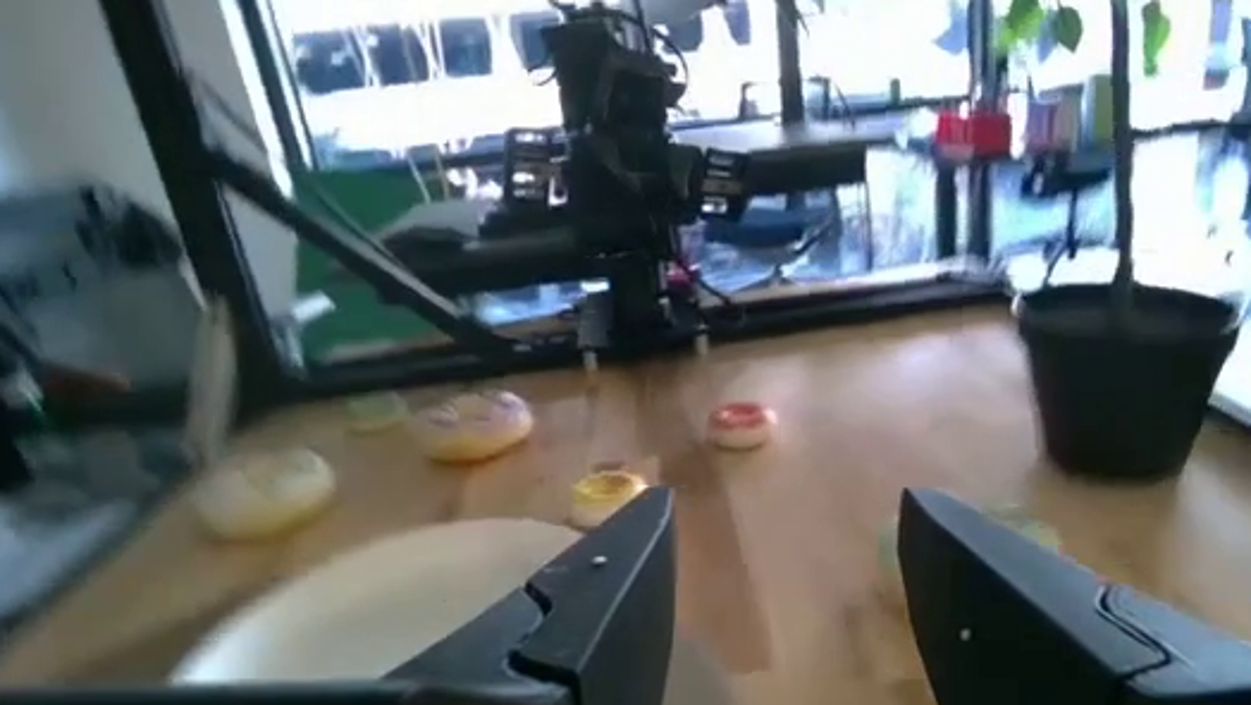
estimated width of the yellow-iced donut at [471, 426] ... 8.1 centimeters
